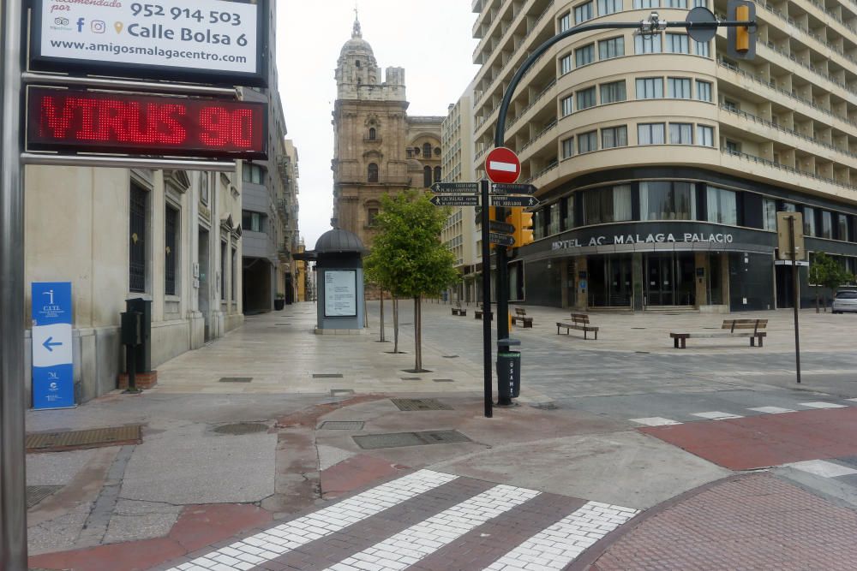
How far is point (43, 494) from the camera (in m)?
5.217
